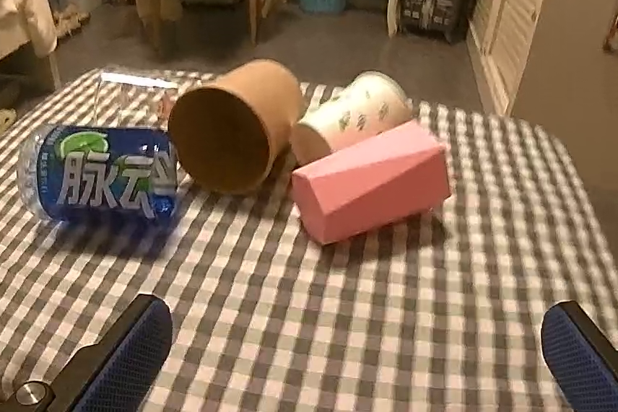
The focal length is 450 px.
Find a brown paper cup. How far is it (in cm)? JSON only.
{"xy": [228, 128], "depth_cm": 36.2}
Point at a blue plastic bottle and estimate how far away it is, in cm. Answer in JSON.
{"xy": [92, 174], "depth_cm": 24.9}
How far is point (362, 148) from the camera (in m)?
0.299
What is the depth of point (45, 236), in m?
0.263
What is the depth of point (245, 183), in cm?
32.6
